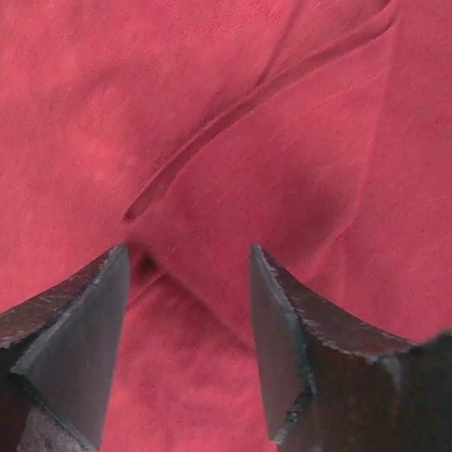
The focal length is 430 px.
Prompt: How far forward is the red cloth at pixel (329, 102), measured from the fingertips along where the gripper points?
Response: 5.2 centimetres

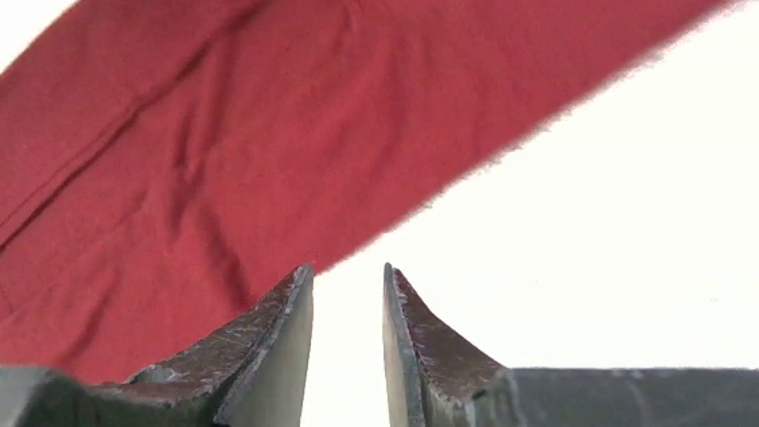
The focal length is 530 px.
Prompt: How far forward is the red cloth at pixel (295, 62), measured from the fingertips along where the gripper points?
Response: 20.4 centimetres

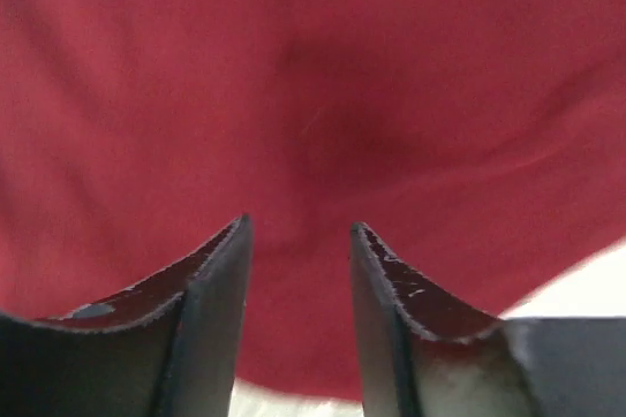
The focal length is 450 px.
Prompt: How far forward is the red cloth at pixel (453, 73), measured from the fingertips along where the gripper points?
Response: 10.2 centimetres

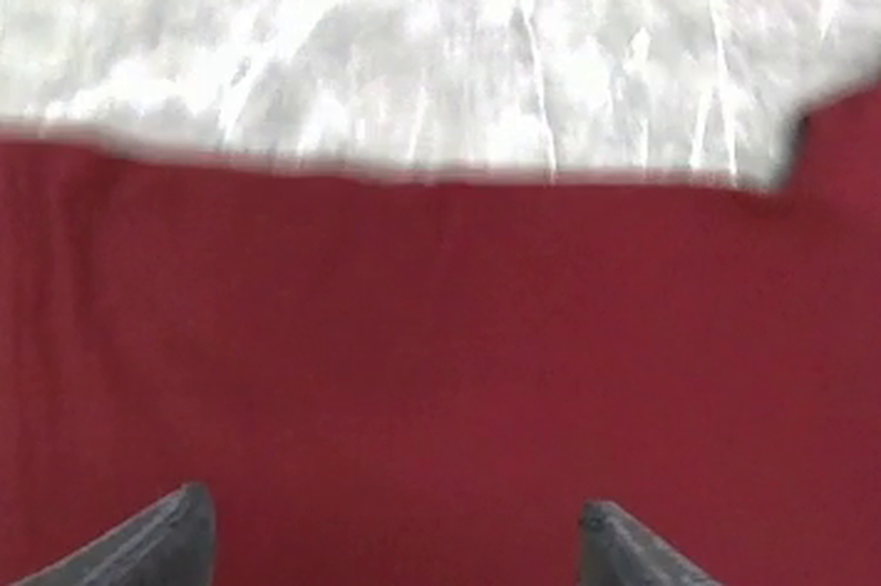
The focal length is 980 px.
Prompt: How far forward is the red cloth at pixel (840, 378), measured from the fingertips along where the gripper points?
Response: 22.4 centimetres

